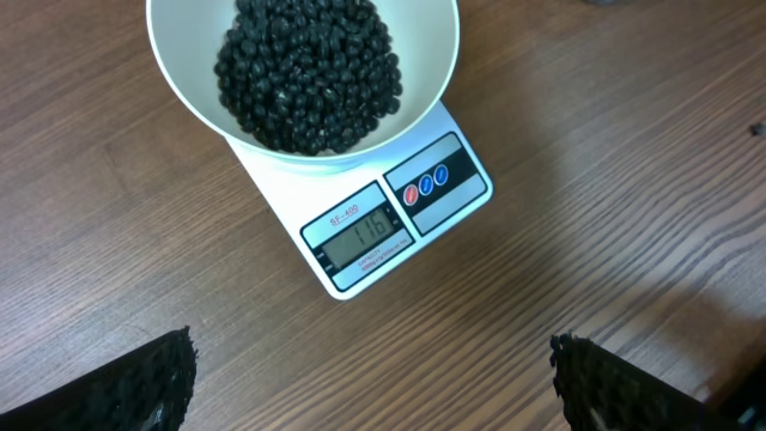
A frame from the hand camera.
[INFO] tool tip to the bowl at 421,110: 15.8cm.
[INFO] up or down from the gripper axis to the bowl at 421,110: Up.
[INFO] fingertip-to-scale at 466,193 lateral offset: 6.4cm to the right.
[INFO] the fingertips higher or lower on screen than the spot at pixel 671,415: Higher.
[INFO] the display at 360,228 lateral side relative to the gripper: Left.
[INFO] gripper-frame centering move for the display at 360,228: 1.7cm to the left, then 6.1cm down.
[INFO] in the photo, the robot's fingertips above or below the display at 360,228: Below.
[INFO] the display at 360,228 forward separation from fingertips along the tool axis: 18.1cm.
